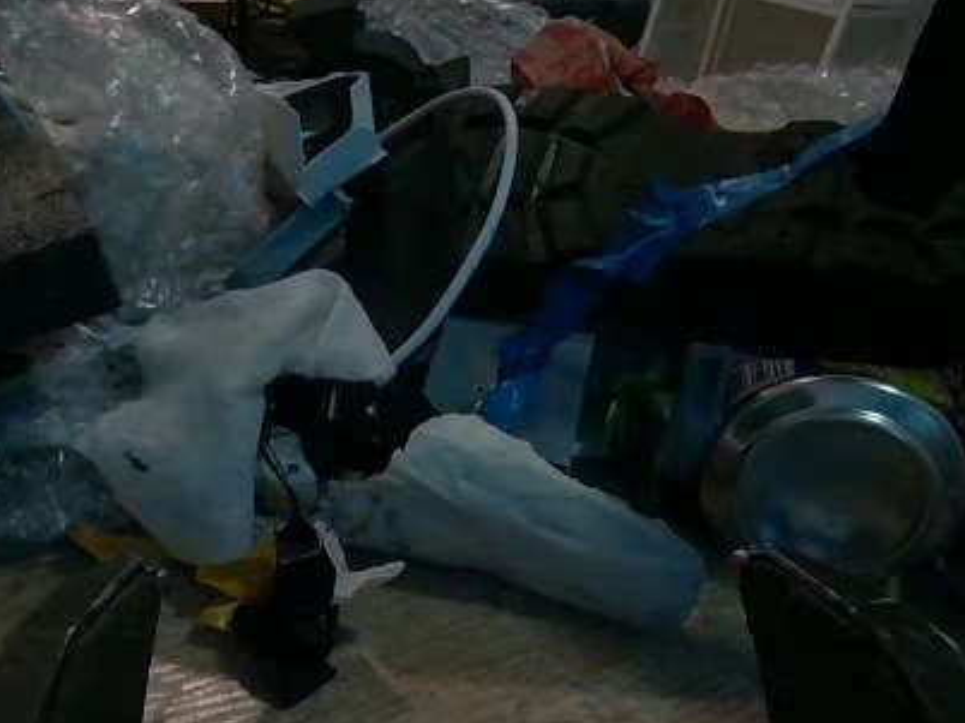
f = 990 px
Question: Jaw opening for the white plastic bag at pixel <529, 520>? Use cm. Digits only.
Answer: 3.1

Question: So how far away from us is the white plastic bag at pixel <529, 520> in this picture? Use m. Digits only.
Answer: 0.226

